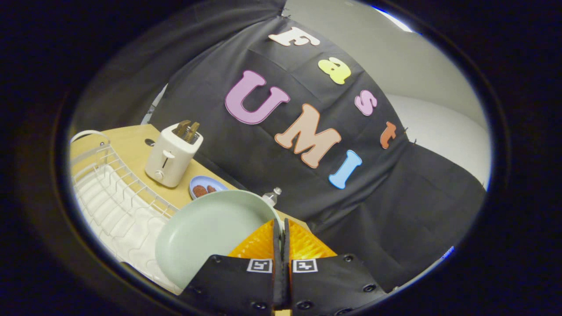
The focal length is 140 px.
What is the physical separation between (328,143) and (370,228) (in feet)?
2.850

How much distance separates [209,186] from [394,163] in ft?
4.868

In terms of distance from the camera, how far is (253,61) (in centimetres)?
65.3

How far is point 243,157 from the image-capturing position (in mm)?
781

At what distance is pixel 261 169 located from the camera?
816 mm

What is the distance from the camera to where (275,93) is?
73.8 cm

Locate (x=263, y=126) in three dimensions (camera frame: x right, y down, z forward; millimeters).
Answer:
(-114, -239, 767)

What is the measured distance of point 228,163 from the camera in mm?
766

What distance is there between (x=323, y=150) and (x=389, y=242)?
39.45 inches

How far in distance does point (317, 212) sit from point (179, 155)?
91.1 centimetres

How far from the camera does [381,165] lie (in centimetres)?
105.8

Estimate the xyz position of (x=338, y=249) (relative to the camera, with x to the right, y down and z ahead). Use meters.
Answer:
(0.451, 0.811, 0.927)

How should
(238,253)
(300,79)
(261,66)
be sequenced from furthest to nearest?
(300,79), (261,66), (238,253)

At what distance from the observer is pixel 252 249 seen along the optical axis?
0.271 feet

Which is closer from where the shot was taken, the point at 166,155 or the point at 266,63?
the point at 166,155

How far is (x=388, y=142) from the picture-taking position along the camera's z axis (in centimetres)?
105.6

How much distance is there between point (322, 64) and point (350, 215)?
140.5 centimetres

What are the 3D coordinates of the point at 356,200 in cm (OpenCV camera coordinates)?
(59.4, 34.5, 104.0)

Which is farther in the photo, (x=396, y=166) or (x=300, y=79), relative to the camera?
(x=396, y=166)

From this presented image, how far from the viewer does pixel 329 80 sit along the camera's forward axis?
0.802 metres

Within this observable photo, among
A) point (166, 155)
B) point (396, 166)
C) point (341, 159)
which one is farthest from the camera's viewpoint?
point (396, 166)

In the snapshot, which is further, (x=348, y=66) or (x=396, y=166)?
(x=396, y=166)

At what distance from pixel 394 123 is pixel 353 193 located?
908 mm
